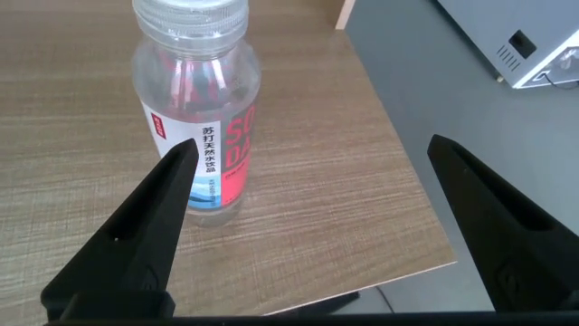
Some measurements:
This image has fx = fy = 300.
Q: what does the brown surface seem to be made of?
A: Wood or wood laminate
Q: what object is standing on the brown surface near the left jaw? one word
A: Bottle
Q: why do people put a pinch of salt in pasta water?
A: To season the pasta
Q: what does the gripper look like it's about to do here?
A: Grasp the bottle
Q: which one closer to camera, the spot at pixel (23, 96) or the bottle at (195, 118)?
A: the bottle at (195, 118)
